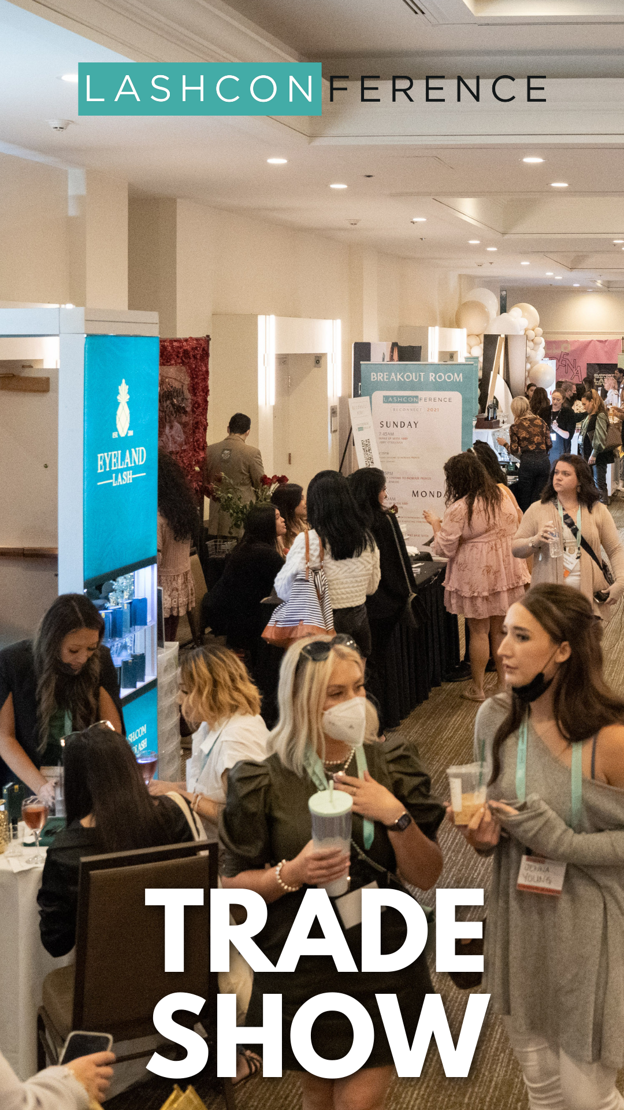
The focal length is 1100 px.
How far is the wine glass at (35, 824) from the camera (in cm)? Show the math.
Edge pixels: (36, 796), (35, 863)
Real size ≈ 17.6 cm
Size in the image = √((36 − 35)² + (863 − 796)²) = 67 px
Distance = focal length × real size ÷ size in the image = 1100 × 17.6 ÷ 67 = 289.0 cm
